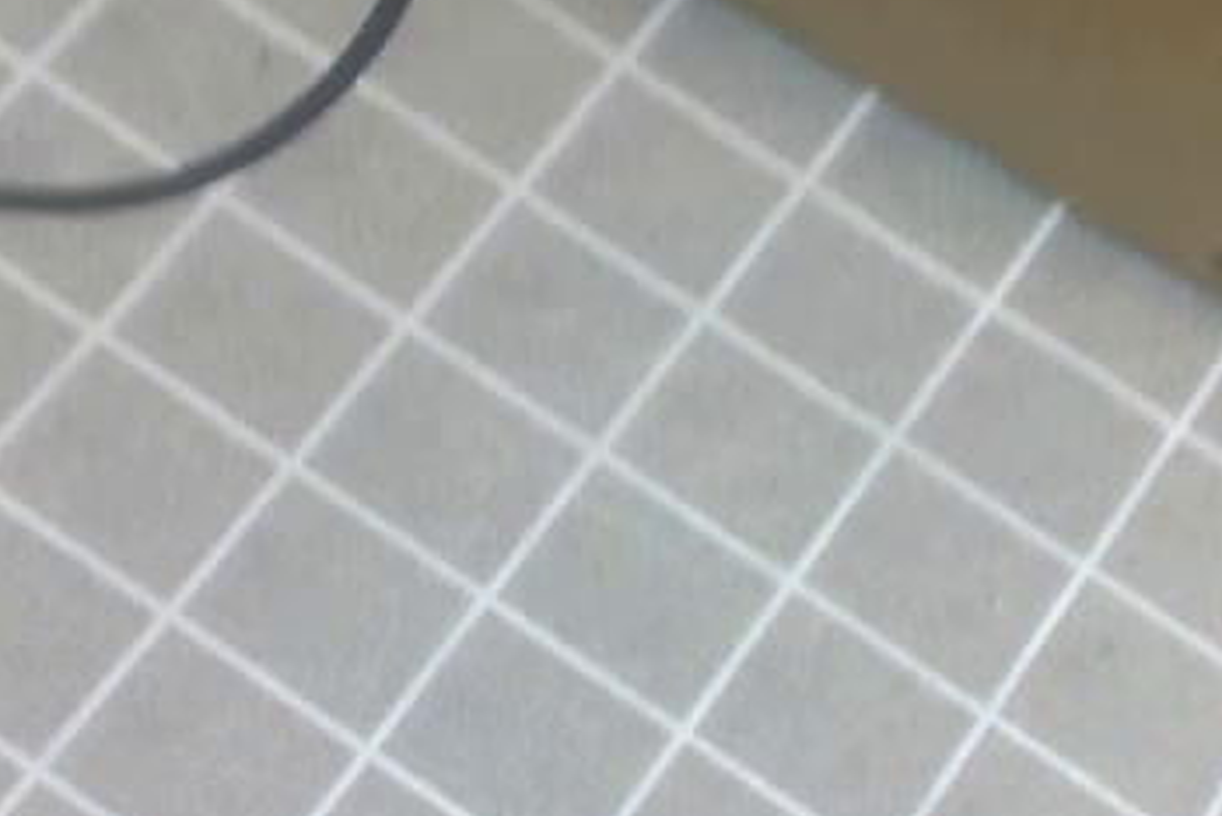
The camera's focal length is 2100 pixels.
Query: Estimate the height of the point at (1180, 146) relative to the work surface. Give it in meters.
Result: 0.047
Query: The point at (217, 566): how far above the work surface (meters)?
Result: 0.000
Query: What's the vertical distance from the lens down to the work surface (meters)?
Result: 0.404
